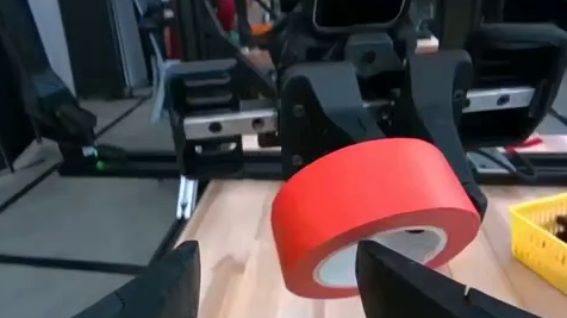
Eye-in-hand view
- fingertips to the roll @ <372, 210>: 0.028 m.
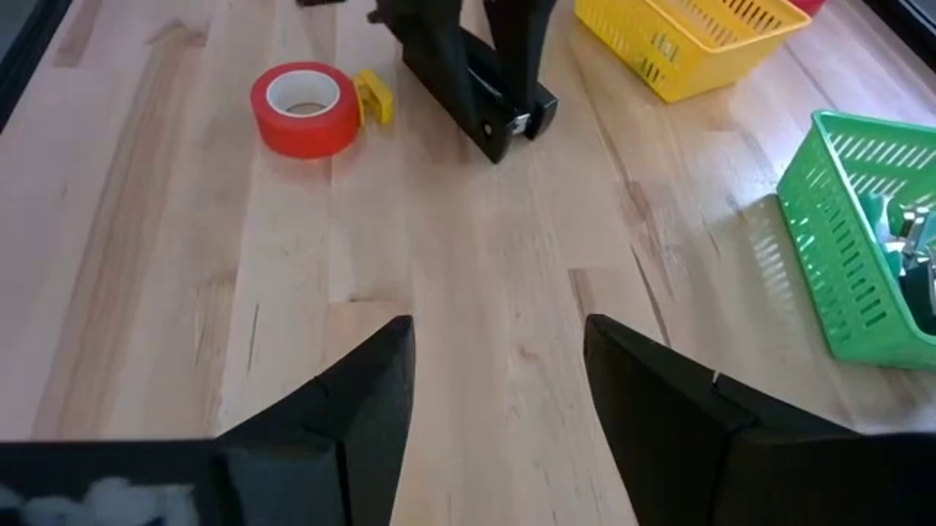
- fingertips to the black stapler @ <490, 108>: 0.220 m.
